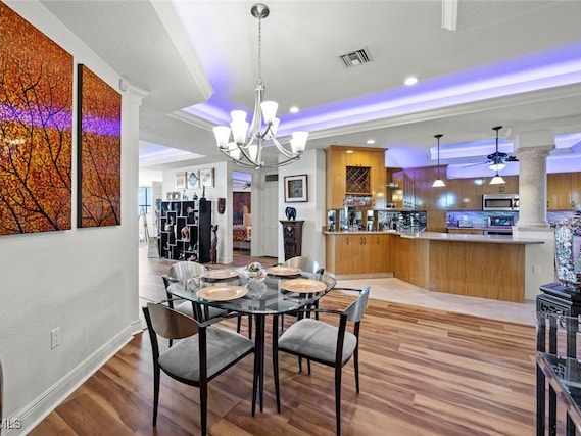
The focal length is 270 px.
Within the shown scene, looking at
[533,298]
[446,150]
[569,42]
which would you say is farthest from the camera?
[446,150]

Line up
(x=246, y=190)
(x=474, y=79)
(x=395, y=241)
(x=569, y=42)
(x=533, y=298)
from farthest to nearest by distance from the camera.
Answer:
(x=246, y=190), (x=395, y=241), (x=533, y=298), (x=474, y=79), (x=569, y=42)

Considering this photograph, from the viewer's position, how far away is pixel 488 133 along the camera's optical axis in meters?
4.47

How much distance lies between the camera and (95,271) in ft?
6.98

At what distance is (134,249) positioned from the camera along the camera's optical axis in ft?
9.00

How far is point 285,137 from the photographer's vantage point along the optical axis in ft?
15.7

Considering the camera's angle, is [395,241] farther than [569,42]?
Yes

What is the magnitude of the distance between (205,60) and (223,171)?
167 inches

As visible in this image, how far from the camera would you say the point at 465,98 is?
3489 millimetres

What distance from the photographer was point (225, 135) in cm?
237

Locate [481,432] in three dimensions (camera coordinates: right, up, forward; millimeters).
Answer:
(1092, -1234, 1616)

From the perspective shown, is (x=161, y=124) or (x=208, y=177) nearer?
(x=161, y=124)

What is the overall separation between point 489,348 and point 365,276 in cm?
270

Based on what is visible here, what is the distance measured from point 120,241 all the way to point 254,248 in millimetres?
5361

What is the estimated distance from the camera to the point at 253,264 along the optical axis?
2.38 metres

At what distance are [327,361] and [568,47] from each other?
11.5 ft

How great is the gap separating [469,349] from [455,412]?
1008mm

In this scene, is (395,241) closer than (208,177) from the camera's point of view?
Yes

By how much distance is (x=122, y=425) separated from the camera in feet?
5.12

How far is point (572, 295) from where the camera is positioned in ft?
4.59

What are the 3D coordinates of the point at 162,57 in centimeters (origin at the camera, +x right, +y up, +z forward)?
(-107, 133, 220)

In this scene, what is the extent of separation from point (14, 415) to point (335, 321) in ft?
8.90

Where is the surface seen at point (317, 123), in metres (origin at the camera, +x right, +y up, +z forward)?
(0.43, 1.60, 4.60)
